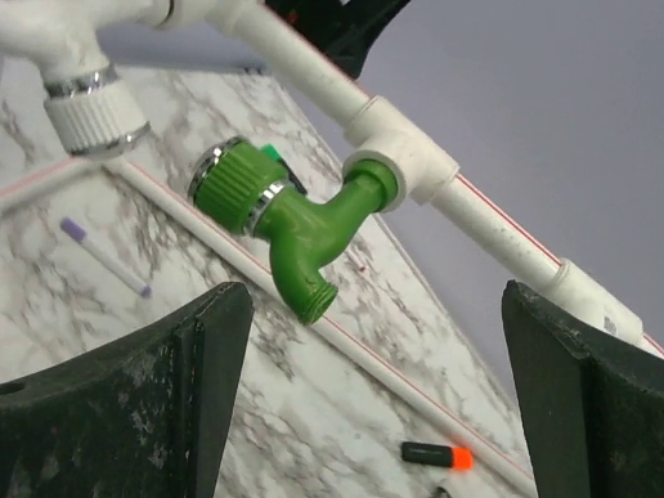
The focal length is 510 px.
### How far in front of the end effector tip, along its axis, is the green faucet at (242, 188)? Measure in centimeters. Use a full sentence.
The forward distance from the fingertips along the tool axis to the green faucet at (242, 188) is 6.5 centimeters.

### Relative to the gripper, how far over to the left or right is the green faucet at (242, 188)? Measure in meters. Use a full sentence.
To be in line with the green faucet at (242, 188), the fingertips should slide 0.056 meters to the left.

